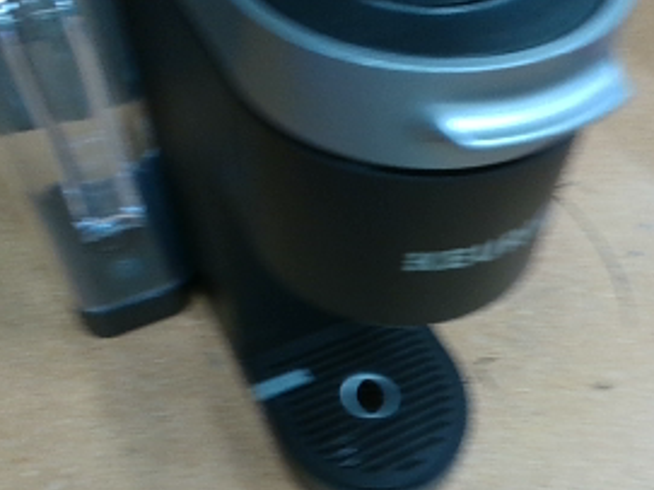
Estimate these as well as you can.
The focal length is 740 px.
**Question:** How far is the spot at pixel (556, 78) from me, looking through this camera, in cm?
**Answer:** 18.4 centimetres

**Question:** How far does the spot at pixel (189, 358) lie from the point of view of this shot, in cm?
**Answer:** 46.9 centimetres

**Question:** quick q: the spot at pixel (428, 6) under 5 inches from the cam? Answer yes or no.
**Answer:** no

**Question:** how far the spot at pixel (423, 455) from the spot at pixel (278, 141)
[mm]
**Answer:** 247 millimetres

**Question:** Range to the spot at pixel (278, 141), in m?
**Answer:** 0.215 metres

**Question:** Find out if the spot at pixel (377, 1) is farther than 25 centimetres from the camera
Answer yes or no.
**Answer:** no

